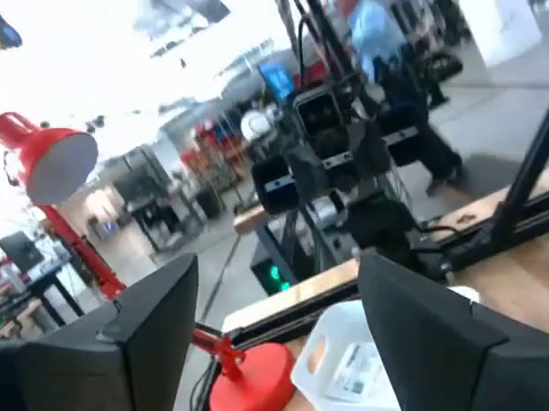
Estimate the distance from the camera to pixel (x=32, y=328).
Roughly 3215 millimetres.
Pixel (x=187, y=204) or pixel (x=54, y=48), which one's closer?
Pixel (x=54, y=48).
Tell me the distance from the viewpoint to pixel (x=518, y=222).
Roughly 549 millimetres.
